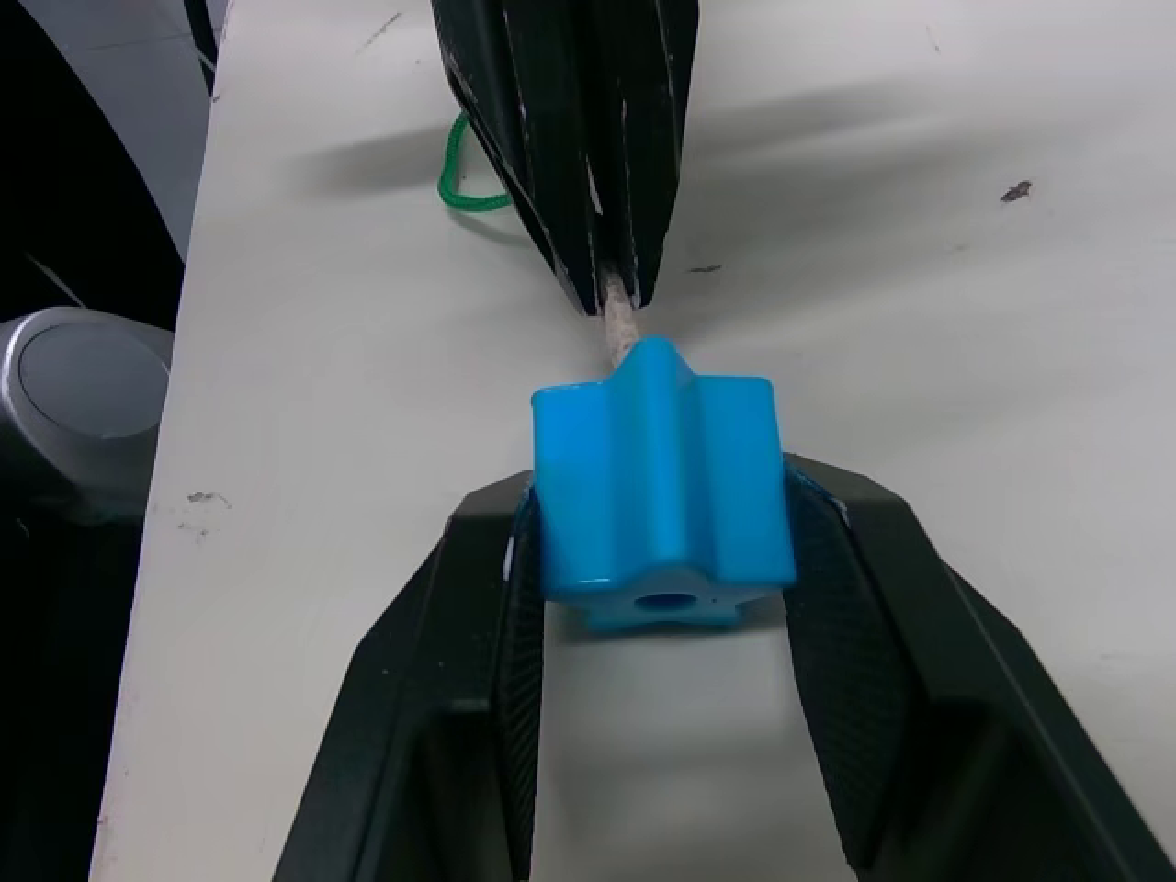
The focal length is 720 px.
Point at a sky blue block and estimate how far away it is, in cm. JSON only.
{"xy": [660, 498], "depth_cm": 7.6}
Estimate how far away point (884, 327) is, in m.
0.112
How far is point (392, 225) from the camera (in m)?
0.135
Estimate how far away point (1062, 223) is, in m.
0.120
